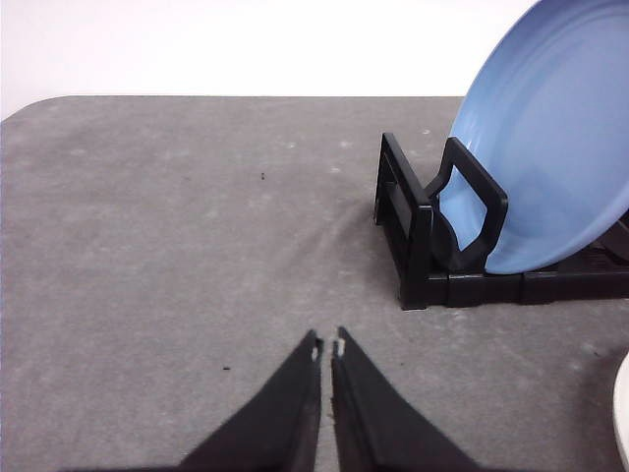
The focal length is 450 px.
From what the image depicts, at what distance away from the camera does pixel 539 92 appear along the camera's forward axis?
1.081ft

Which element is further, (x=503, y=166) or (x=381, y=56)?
(x=381, y=56)

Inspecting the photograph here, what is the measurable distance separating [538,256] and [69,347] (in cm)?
28.3

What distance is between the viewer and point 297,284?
0.318m

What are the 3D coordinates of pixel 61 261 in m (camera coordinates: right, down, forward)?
(-0.199, 0.019, 0.336)

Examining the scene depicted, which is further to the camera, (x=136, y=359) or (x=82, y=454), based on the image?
(x=136, y=359)

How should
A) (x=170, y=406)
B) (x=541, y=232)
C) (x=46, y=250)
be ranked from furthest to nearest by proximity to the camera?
(x=46, y=250)
(x=541, y=232)
(x=170, y=406)

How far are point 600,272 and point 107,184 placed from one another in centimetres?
42.9

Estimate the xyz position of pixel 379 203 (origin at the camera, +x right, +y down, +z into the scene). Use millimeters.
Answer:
(45, -28, 383)

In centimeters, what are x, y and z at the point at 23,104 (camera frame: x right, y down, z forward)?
(-46.1, -19.8, 67.8)

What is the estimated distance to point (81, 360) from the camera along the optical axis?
0.845 ft

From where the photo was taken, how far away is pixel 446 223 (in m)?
0.344

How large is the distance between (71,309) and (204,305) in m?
0.085

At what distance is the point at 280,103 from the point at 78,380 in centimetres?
51.2

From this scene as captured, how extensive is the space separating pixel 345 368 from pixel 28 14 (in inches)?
29.29

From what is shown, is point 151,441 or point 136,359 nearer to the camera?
point 151,441

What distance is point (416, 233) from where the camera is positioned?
0.877 ft

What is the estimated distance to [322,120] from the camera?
61.0cm

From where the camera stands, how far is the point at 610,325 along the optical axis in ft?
0.949

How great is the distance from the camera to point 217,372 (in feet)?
0.825

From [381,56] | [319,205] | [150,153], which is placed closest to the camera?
[319,205]

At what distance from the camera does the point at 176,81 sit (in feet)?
2.216

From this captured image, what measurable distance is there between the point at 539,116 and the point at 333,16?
16.12 inches
